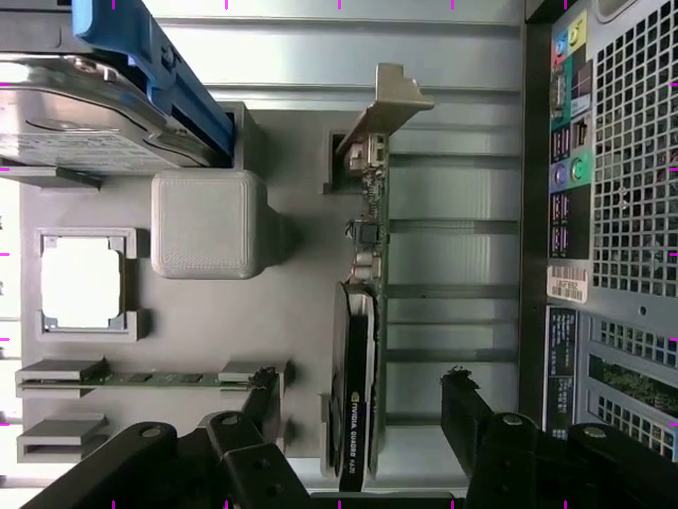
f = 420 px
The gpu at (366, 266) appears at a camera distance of 7 inches.
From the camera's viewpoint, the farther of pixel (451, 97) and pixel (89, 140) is pixel (451, 97).
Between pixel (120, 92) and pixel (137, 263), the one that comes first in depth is pixel (120, 92).
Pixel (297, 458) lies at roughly 10 inches from the camera.
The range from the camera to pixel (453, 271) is 10 inches.
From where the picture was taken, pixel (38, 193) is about 10 inches away.
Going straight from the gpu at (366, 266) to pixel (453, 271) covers 4 inches.
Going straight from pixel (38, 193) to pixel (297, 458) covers 9 inches.
